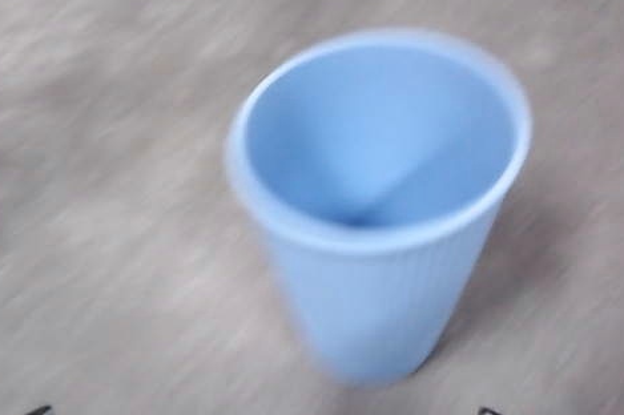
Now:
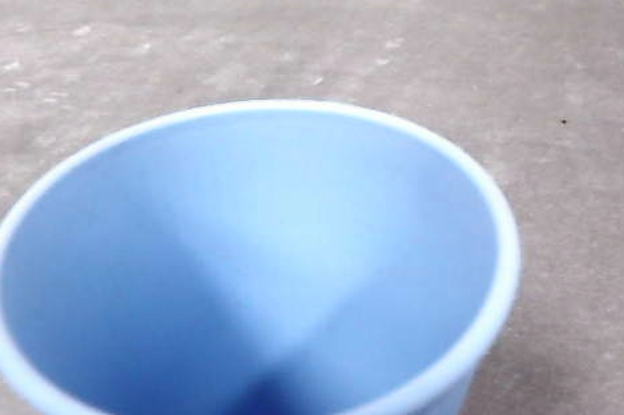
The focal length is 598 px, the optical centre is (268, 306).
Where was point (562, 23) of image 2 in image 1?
out of view
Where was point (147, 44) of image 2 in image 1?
out of view
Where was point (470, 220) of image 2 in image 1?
[504, 117]
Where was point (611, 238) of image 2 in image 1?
[623, 114]
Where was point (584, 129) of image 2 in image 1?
[621, 14]
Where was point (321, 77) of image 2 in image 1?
out of view
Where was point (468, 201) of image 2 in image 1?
[505, 107]
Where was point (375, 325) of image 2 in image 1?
[440, 178]
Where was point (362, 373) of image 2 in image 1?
[428, 209]
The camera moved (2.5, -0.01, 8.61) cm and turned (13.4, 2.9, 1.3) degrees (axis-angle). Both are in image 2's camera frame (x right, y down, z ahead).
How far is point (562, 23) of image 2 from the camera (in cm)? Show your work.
Same point in image 1: out of view, so can't triangulate
Depth: about 38.0 cm
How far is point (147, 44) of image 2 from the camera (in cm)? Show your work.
Same point in image 1: out of view, so can't triangulate
Depth: about 44.7 cm
